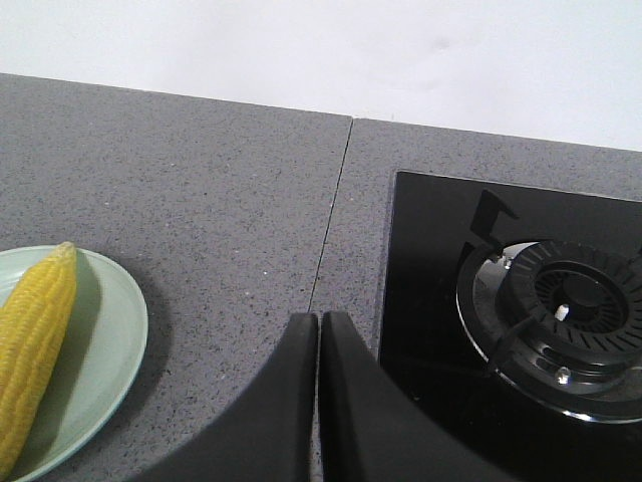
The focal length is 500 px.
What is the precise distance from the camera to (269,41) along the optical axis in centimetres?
58.2

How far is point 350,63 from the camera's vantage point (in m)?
0.584

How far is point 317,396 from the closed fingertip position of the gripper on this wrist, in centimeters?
1.4

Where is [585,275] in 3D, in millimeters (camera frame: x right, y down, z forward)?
(216, 42, 409)

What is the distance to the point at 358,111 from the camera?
625mm

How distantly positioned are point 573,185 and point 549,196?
4.6 cm

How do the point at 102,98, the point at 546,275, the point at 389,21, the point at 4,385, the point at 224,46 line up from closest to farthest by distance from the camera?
the point at 4,385, the point at 546,275, the point at 389,21, the point at 224,46, the point at 102,98

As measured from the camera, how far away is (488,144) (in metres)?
0.599

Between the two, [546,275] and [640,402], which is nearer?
[640,402]

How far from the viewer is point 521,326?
1.087 feet

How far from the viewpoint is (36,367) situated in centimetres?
32.2

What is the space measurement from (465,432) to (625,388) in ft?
0.400

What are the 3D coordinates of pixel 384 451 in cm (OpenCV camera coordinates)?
(0.8, 3.0, 6.6)

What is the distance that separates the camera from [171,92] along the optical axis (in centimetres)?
65.2

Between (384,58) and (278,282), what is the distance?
0.988ft

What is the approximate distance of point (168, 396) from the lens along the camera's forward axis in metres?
0.352

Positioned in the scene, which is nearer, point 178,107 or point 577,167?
point 577,167

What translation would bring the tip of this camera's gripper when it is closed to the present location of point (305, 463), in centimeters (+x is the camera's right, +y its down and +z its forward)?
(-0.2, 0.2, -5.4)

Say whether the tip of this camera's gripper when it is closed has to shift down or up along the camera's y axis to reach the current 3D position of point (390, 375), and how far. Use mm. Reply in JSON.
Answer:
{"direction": "down", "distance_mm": 81}

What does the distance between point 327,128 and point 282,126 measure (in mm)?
55

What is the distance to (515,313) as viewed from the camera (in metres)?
0.380

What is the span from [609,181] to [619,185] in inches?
0.42

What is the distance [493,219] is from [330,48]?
280 mm

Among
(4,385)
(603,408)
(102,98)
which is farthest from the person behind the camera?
(102,98)

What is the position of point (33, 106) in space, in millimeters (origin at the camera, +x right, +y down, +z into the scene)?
(-356, -145, 618)

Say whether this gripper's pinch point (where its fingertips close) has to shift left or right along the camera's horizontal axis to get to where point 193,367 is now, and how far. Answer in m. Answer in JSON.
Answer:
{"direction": "left", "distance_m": 0.095}
